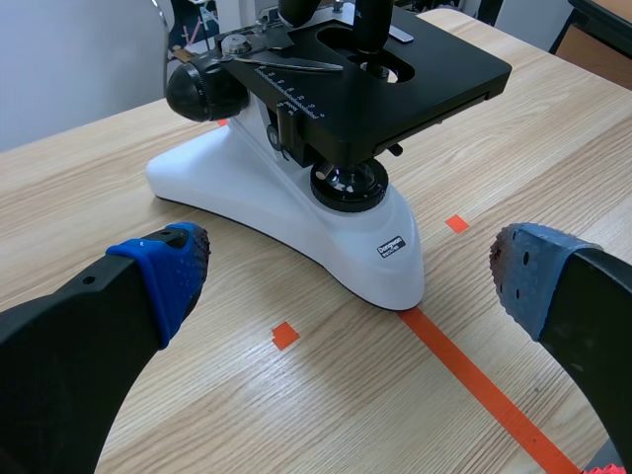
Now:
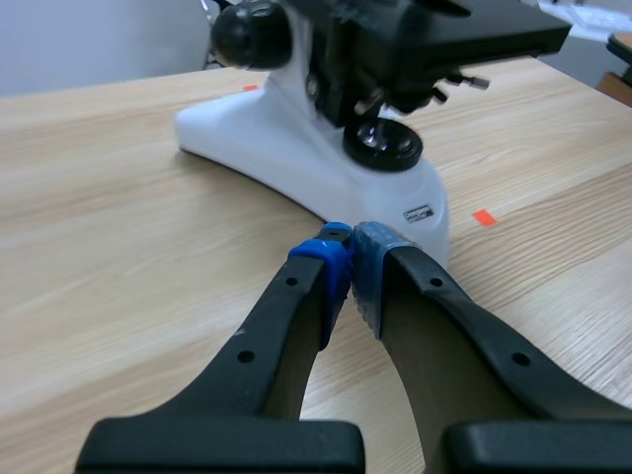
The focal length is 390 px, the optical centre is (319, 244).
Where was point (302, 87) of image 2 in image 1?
[265, 132]
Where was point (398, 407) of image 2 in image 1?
[391, 432]
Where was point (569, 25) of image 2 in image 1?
[508, 71]
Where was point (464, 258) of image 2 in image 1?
[441, 270]
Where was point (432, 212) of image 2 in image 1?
[403, 243]
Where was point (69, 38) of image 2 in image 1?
[18, 54]
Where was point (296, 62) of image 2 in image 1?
[256, 108]
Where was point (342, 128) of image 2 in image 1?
[309, 168]
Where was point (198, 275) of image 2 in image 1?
[194, 329]
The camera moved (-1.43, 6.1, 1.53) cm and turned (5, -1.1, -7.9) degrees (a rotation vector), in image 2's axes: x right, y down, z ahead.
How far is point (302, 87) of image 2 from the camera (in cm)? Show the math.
In image 1: (265, 132)
Lens distortion: small
With the camera's turn undone = (265, 132) rotated by (-5, 1.1, 7.9) degrees = (287, 162)
Disparity in y = 162 - 87 = 75 px
Pixels from centre = 162 - 244 = -82 px
Depth = (focal length * move down - pixels from centre * move ahead) / disparity = (390 * 6.1 - (-82) * 1.53) / 75 = (2379 - (-125.46)) / 75 = 2504.46 / 75 = 33.4 cm
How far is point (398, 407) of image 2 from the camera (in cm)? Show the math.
In image 1: (391, 432)
Lens distortion: small
With the camera's turn undone = (391, 432) rotated by (-5, 1.1, 7.9) degrees = (372, 486)
Disparity in y = 486 - 407 = 79 px
Pixels from centre = 486 - 244 = 242 px
Depth = (focal length * move down - pixels from centre * move ahead) / disparity = (390 * 6.1 - 242 * 1.53) / 79 = (2379 - 370.26) / 79 = 2008.74 / 79 = 25.4 cm
